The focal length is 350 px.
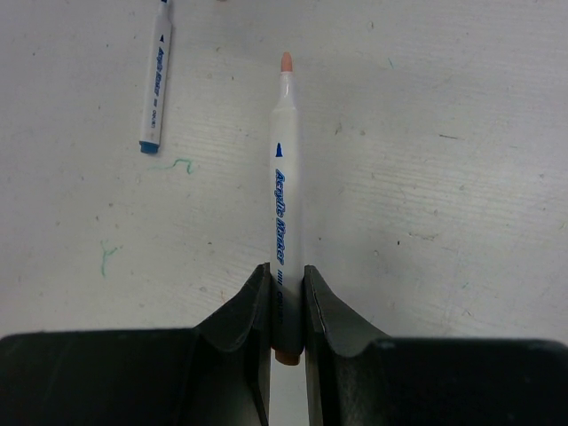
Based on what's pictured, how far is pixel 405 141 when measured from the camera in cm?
20.2

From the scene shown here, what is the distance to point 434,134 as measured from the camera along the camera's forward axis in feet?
0.651

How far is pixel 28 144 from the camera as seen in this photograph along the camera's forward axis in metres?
0.275

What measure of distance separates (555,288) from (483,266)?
36 millimetres

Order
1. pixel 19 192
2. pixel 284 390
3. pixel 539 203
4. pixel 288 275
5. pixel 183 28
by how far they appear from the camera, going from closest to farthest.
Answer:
pixel 288 275 → pixel 539 203 → pixel 284 390 → pixel 183 28 → pixel 19 192

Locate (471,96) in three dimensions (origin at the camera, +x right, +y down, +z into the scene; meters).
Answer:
(0.101, -0.069, 0.194)

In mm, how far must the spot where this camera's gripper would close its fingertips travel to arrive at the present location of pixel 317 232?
67

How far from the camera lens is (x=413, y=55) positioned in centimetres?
20.3

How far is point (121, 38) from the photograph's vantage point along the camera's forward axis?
256mm

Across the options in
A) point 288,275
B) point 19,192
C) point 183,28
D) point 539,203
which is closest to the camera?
point 288,275

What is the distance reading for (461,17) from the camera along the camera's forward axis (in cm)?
19.7

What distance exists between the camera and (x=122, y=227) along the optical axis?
249mm

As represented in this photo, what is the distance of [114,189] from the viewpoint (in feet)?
0.828

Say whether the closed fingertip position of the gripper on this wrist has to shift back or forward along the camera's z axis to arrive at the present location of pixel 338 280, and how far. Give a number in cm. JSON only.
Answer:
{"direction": "forward", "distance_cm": 6.0}

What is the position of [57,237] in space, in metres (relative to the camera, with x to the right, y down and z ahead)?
(-0.179, 0.014, 0.264)

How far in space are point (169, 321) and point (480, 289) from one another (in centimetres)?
19.5

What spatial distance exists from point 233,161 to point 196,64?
7.5 centimetres

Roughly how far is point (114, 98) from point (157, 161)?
0.203 ft

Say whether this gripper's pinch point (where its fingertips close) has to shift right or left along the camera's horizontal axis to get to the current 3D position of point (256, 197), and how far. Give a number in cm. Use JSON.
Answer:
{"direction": "left", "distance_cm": 2.0}

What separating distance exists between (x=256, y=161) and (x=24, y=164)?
197 millimetres

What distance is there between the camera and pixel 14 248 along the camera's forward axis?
10.82 inches

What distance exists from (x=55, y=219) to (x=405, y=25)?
28.1cm

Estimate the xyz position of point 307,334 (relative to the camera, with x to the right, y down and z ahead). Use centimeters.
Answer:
(0.5, 3.6, 10.9)

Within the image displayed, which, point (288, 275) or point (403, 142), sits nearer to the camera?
point (288, 275)

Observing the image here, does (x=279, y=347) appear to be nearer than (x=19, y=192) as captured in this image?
Yes

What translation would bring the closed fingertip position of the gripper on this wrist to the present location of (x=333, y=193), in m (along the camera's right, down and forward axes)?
(0.027, -0.033, 0.063)
